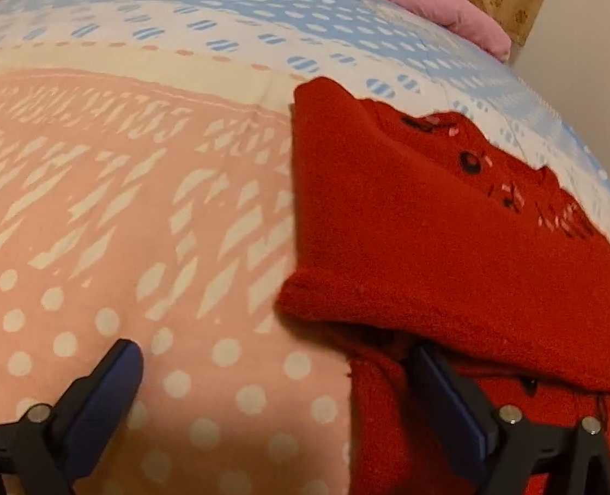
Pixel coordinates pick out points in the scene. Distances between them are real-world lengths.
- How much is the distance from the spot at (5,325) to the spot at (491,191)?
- about 29.1 centimetres
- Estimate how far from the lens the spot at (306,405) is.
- about 9.9 centimetres
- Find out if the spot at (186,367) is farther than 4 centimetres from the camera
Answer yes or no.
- yes
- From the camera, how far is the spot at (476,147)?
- about 24.5 centimetres
